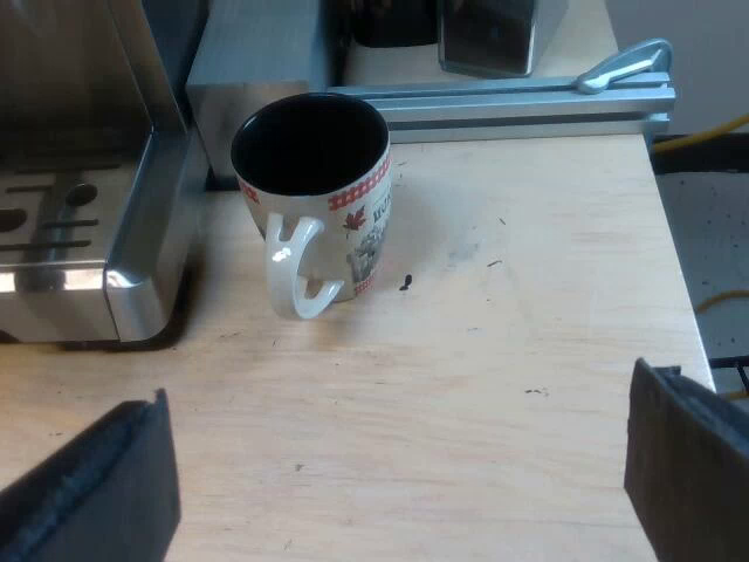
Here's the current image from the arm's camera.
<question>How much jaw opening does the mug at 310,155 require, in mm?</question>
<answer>About 73 millimetres, judging by the image.</answer>
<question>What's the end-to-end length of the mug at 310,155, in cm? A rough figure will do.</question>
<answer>I make the mug at 310,155 about 12 centimetres.</answer>
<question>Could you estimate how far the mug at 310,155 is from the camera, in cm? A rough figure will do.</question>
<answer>Maybe 42 centimetres.</answer>
